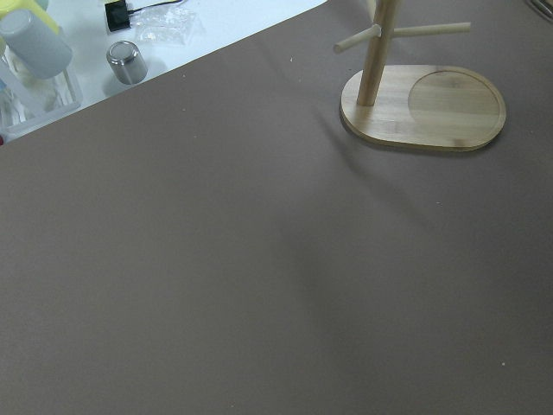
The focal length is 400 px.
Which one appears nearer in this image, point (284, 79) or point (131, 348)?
point (131, 348)

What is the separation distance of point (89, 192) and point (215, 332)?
25.1 cm

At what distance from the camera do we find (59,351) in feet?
1.457

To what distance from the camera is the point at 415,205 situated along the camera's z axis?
0.497 meters

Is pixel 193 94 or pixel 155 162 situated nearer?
pixel 155 162

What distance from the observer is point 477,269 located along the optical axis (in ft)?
1.511

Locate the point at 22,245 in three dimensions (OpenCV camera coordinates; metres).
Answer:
(-0.317, 0.045, 0.499)

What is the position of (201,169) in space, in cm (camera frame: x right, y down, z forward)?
(-10.0, -5.3, 53.2)

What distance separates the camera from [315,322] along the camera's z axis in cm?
44.4

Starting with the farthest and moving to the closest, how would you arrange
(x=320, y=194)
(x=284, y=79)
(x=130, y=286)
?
(x=284, y=79) → (x=320, y=194) → (x=130, y=286)

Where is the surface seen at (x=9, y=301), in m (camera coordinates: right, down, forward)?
(-0.314, 0.107, 0.470)

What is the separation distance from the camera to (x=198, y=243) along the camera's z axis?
1.606ft

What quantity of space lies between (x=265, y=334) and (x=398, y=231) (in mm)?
198

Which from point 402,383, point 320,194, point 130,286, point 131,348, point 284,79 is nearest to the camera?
point 402,383

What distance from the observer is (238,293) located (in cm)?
46.1

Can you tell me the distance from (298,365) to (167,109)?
388 millimetres

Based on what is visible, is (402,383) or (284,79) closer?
(402,383)

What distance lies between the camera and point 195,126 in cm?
56.1

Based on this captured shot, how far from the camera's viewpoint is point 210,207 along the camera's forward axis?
1.669ft

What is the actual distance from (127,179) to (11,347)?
234mm

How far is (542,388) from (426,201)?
229mm

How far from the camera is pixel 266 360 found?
43.1 centimetres

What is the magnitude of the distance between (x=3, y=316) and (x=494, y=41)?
75.8cm
